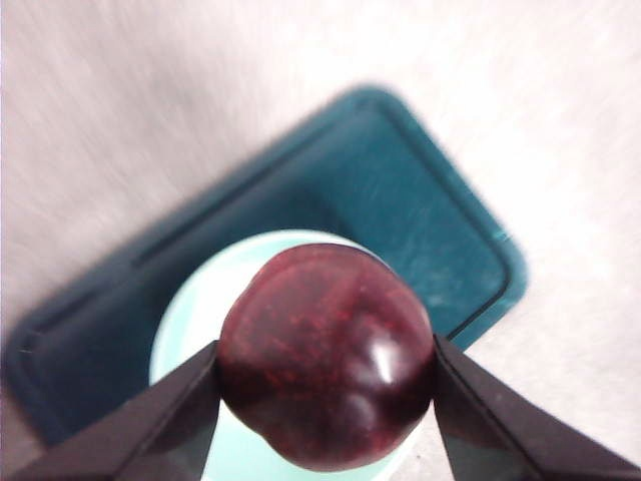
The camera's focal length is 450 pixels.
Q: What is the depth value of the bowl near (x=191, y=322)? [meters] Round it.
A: 0.22 meters
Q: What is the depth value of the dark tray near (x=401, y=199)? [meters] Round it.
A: 0.28 meters
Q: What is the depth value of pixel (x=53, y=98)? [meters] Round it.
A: 0.26 meters
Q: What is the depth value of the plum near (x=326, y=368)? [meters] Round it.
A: 0.10 meters
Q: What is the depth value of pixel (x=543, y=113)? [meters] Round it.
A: 0.30 meters
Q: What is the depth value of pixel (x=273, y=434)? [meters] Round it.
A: 0.10 meters
